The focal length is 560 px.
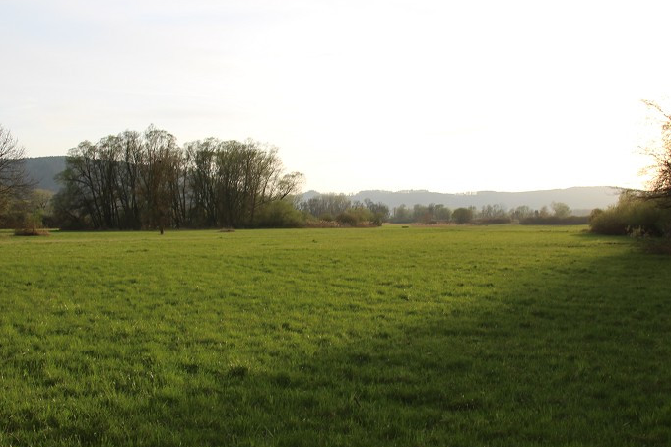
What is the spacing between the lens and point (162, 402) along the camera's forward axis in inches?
267

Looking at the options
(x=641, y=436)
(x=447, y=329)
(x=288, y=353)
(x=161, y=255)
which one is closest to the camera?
(x=641, y=436)

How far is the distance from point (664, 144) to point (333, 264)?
20247 millimetres

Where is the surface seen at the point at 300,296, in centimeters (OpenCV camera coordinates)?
(-96, 197, 1501)

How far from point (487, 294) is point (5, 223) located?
58.5 m

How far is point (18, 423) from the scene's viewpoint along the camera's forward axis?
603 centimetres

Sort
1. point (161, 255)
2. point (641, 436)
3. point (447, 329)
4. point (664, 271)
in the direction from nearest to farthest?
point (641, 436) < point (447, 329) < point (664, 271) < point (161, 255)

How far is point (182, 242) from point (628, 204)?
42.2 meters

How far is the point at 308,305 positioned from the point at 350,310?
1.14 m

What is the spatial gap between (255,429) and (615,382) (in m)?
4.90

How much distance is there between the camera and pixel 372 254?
93.6ft

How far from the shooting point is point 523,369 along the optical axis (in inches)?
324

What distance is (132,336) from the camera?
10.3m

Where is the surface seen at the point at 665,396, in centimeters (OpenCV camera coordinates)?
(404, 212, 694)

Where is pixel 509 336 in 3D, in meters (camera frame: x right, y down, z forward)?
(3.24, 2.11, 10.50)

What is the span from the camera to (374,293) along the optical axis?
1560 cm

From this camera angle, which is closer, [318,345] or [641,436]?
[641,436]

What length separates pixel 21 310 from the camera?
1247 cm

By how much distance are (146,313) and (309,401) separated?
6810 millimetres

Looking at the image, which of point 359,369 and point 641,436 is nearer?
point 641,436

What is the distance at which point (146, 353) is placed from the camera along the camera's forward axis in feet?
29.5

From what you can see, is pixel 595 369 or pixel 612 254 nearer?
pixel 595 369

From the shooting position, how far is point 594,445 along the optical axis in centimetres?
547
